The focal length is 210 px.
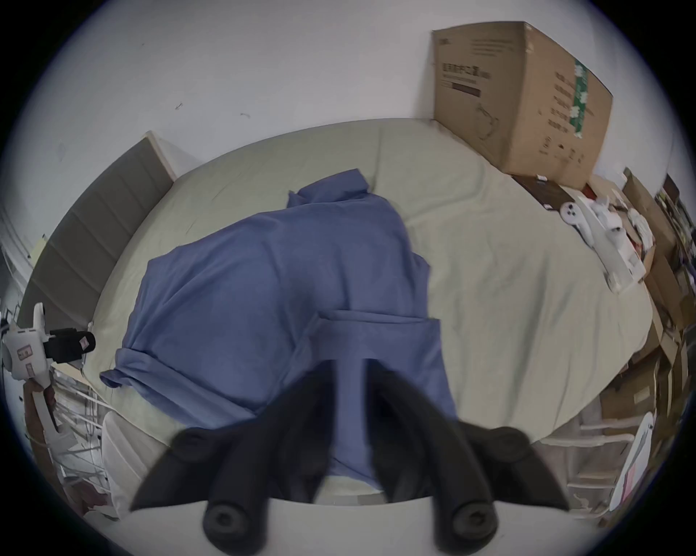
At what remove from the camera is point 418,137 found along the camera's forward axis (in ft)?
1.936

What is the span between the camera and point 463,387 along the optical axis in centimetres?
19.2

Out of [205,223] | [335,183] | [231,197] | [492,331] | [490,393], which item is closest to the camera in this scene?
[490,393]

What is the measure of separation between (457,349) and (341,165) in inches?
19.77

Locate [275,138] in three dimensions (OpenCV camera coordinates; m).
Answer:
(-0.338, -0.656, 0.782)

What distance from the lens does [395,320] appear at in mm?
251

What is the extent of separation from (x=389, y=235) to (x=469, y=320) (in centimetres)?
16.7

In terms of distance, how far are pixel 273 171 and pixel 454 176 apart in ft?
1.653

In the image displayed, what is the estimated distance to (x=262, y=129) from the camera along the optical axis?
2.568 ft

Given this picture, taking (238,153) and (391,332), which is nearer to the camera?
(391,332)

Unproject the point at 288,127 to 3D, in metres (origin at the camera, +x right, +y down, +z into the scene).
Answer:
(-0.288, -0.733, 0.796)

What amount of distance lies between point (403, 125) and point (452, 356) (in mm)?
888

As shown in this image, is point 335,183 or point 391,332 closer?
point 391,332

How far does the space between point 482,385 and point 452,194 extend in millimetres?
365

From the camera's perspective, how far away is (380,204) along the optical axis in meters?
0.340

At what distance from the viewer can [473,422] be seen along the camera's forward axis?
16.5 centimetres

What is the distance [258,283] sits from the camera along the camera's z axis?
29.1 centimetres

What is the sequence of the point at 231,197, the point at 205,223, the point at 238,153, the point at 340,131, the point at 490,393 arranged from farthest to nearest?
1. the point at 238,153
2. the point at 340,131
3. the point at 231,197
4. the point at 205,223
5. the point at 490,393

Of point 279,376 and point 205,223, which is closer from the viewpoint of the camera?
point 279,376

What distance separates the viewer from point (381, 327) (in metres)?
0.247

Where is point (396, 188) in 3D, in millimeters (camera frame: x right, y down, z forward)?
(105, -193, 406)

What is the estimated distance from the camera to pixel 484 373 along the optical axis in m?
0.195

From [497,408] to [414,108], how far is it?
1.149m
